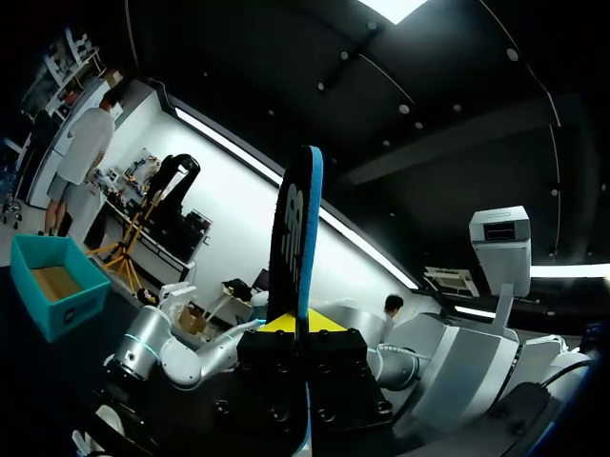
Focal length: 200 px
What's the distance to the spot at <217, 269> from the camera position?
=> approx. 2.81 m
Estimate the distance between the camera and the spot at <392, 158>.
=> approx. 2.06 m
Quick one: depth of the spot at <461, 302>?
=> approx. 3.30 m
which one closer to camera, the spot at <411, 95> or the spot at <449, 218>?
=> the spot at <411, 95>
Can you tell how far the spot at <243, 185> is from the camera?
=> approx. 3.09 m
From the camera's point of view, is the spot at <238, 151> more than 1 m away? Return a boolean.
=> true
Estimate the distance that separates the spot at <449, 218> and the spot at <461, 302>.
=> approx. 2.25 m
